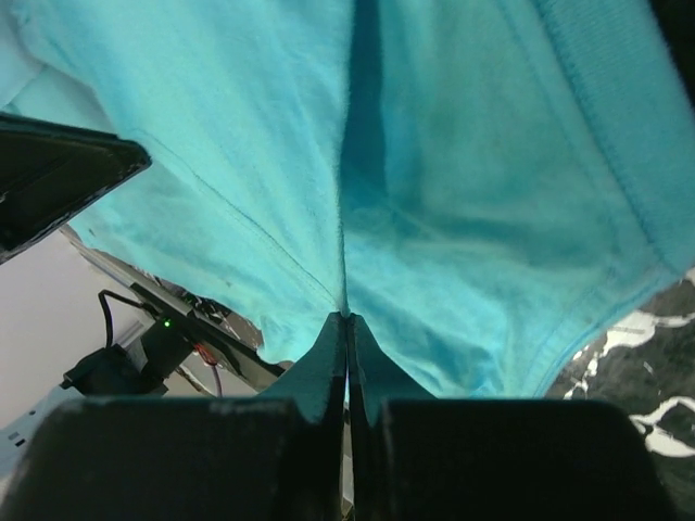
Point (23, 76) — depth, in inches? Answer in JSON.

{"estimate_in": 11.2}

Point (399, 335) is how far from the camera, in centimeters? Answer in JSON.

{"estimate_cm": 20.3}

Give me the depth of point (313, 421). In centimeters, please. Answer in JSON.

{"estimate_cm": 4.2}

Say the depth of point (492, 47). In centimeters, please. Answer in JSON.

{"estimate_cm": 9.2}

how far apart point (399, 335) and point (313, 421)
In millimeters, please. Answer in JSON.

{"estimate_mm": 164}

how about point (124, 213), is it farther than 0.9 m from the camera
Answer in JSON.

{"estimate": false}

